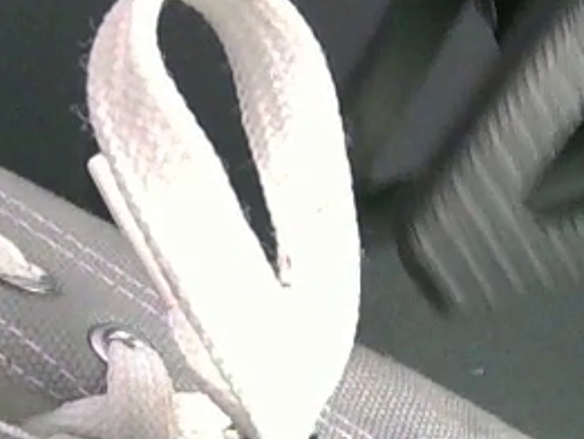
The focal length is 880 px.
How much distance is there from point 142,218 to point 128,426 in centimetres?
3.0

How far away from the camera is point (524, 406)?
22.5 centimetres

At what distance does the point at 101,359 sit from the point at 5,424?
14mm

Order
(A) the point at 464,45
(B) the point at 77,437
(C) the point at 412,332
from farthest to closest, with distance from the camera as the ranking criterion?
(A) the point at 464,45, (C) the point at 412,332, (B) the point at 77,437

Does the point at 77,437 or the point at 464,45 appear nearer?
the point at 77,437

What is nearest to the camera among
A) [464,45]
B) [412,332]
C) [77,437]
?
[77,437]

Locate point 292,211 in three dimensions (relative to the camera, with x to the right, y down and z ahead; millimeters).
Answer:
(0, -1, 87)

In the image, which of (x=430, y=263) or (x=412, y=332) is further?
(x=412, y=332)

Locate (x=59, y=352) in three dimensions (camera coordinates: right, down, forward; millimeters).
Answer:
(-28, 16, 104)

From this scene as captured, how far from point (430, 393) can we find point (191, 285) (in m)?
0.064

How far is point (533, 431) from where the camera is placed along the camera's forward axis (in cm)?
22.3

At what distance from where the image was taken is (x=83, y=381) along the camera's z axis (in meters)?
0.103

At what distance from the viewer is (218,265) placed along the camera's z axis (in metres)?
0.083

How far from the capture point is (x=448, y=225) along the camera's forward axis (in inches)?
4.32

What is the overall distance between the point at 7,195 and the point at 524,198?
72 mm

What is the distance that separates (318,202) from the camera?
90 millimetres

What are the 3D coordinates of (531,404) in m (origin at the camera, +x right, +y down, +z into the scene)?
(0.061, 0.047, 0.227)

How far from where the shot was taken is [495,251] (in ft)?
0.367

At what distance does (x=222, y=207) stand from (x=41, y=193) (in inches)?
2.36

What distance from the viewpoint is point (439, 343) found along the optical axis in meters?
0.221

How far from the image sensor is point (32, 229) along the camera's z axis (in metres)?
0.122

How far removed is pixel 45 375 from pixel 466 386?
0.139 metres
